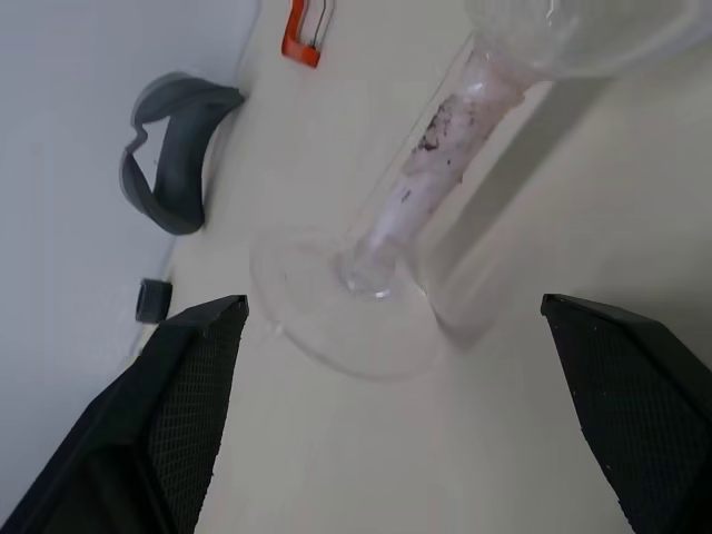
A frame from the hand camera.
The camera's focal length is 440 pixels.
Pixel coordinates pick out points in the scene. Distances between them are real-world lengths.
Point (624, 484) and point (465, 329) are 7 cm apart.
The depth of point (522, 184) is 13 cm.
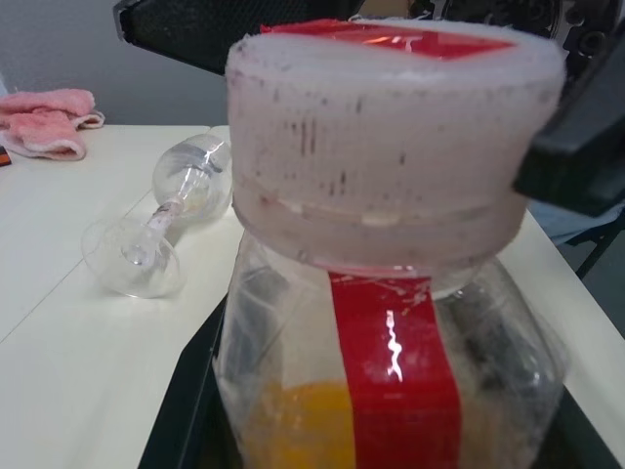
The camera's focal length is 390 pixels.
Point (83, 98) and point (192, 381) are 68 cm apart.
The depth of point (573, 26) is 11 cm.
